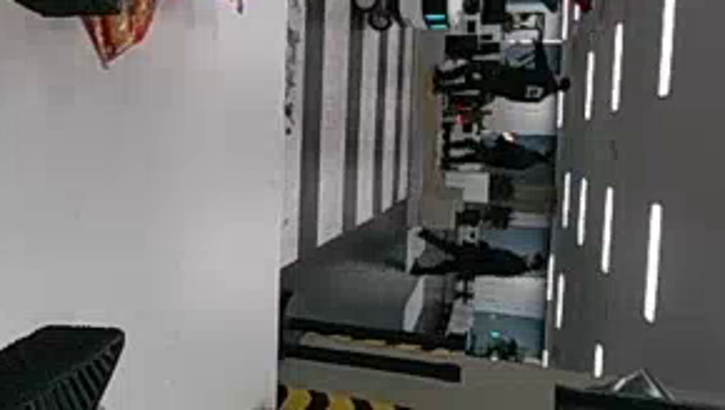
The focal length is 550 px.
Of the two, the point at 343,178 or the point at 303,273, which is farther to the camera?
the point at 343,178

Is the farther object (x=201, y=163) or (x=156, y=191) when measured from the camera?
(x=201, y=163)

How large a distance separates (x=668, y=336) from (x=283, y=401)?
176.53 inches

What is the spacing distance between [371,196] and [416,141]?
2.425 metres

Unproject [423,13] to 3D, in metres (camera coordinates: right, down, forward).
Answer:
(0.407, -1.293, 3.615)

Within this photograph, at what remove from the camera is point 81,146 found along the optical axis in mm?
301

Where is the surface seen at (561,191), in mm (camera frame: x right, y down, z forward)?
(4099, -309, 11601)

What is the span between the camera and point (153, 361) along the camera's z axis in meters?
0.390

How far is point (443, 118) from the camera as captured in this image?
9.306 m

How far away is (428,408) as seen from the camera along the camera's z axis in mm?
2346

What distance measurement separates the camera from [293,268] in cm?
286.4

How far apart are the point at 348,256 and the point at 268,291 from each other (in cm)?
342.8

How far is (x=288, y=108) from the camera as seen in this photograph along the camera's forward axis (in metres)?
2.632

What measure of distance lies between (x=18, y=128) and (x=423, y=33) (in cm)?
692.9

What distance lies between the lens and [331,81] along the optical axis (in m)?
3.286

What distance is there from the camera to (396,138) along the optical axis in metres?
5.521

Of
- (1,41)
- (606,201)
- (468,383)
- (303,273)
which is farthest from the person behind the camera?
(606,201)

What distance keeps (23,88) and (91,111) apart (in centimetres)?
5.0

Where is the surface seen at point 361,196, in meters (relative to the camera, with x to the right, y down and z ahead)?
(-0.019, -0.074, 4.219)

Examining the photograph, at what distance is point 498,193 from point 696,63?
7.077 metres

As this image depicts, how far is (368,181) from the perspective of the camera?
444.9cm

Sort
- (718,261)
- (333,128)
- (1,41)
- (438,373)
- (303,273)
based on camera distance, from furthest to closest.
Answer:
(718,261)
(333,128)
(303,273)
(438,373)
(1,41)

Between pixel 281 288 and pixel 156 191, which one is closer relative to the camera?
pixel 156 191
